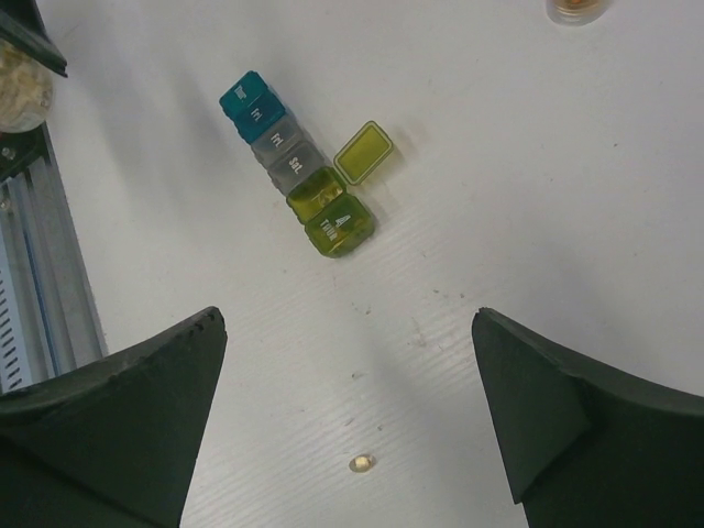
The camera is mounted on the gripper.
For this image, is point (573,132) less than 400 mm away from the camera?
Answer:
Yes
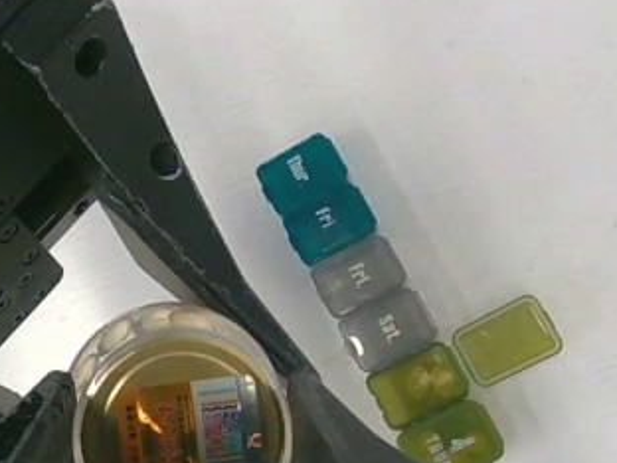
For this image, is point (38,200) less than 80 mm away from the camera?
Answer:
No
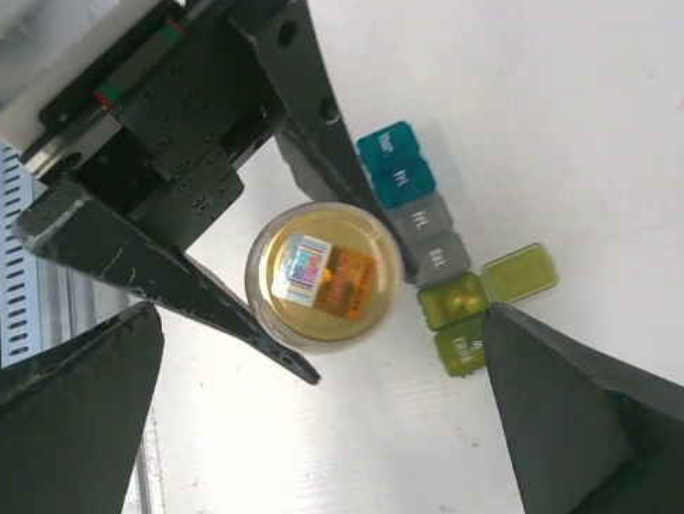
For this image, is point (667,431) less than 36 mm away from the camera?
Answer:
No
